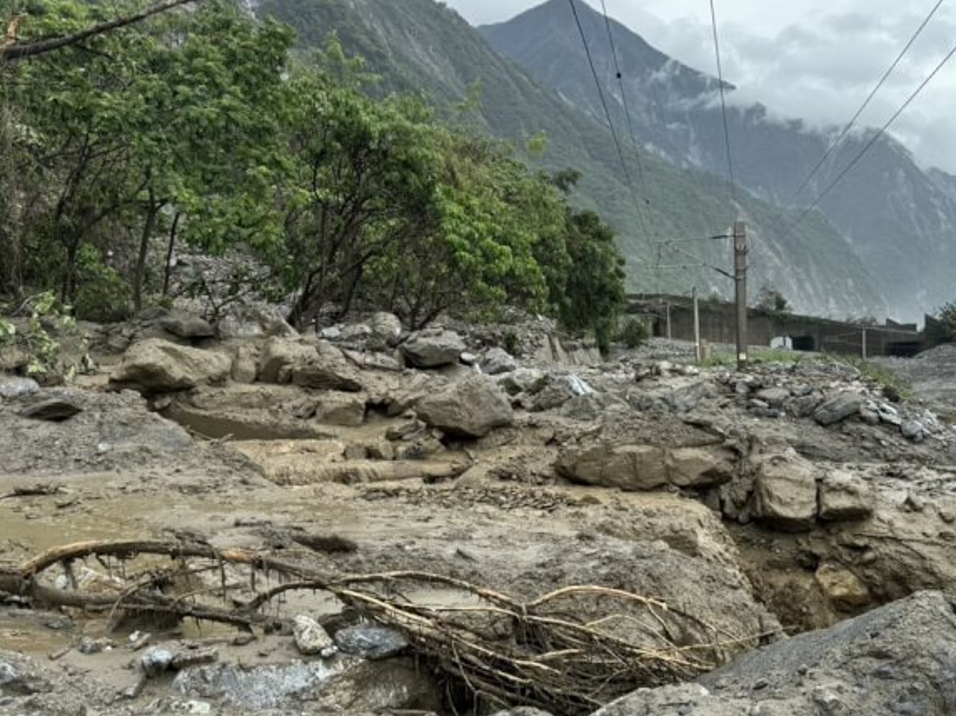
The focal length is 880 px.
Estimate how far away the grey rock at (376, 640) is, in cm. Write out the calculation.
Edges: (335, 632), (406, 650)
True size ≈ 29.8 cm
Apparent size = √((406 − 335)² + (650 − 632)²) = 73 px
Distance from the camera = focal length × true size / apparent size = 880 × 29.8 / 73 = 359.2 cm
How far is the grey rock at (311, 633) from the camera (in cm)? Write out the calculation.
Edges: (297, 615), (328, 656)
True size ≈ 20.9 cm
Apparent size = √((328 − 297)² + (656 − 615)²) = 51 px
Distance from the camera = focal length × true size / apparent size = 880 × 20.9 / 51 = 360.6 cm
